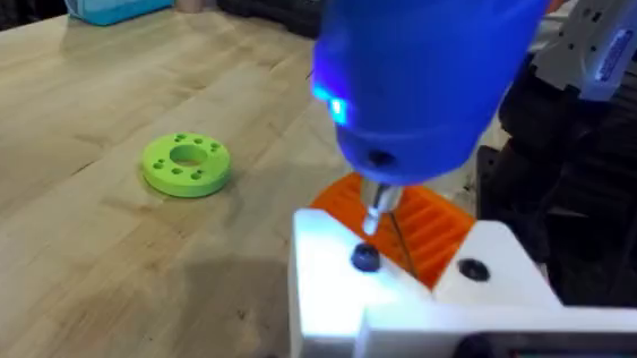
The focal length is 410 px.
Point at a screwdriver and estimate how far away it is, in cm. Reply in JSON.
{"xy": [431, 52], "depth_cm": 9.6}
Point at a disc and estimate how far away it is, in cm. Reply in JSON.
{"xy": [186, 163], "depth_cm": 43.3}
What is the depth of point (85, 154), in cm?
42.2
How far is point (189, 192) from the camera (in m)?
0.389
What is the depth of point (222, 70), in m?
0.644
